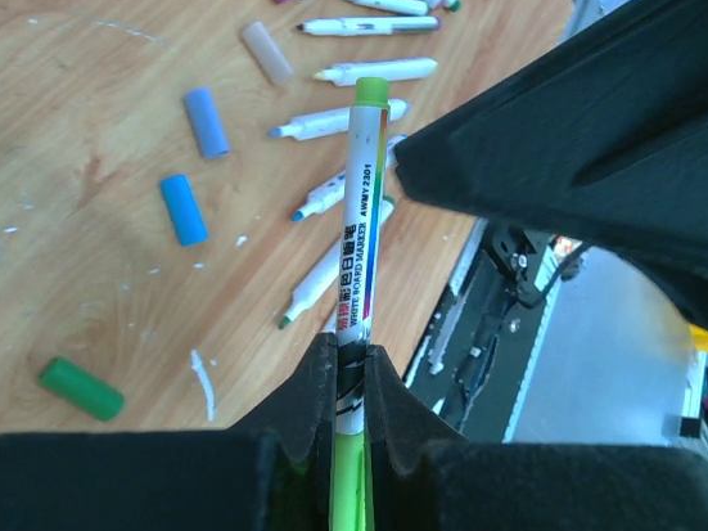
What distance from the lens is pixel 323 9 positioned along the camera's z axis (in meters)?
0.301

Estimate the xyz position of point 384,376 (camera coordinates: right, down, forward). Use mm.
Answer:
(7, 24, 109)

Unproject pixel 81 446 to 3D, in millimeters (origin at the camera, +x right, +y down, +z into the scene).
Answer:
(-18, 12, 33)

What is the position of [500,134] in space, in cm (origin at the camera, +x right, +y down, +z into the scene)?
(2.8, -2.5, 9.7)

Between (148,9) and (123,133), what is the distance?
0.060 meters

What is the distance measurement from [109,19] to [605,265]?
20.44 inches

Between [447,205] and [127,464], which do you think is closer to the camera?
[127,464]

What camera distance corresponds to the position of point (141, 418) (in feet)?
0.687

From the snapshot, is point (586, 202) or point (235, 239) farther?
point (235, 239)

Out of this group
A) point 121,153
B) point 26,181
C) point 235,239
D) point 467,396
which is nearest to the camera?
point 26,181

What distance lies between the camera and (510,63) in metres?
0.448

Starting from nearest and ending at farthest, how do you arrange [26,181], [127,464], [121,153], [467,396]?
[127,464], [26,181], [121,153], [467,396]

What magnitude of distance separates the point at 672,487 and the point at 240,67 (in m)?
0.267

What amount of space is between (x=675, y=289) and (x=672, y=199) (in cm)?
8.1

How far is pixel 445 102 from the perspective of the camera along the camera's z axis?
1.232ft

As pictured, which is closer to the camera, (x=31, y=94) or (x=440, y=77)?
(x=31, y=94)

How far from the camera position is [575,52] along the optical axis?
90mm

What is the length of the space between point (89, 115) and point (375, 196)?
14.3cm

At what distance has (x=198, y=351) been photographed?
22.9 centimetres

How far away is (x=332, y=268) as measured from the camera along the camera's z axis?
11.00 inches

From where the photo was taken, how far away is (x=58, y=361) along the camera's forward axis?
0.604ft

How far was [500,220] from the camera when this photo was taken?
0.101 metres

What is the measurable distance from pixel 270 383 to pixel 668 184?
0.204m
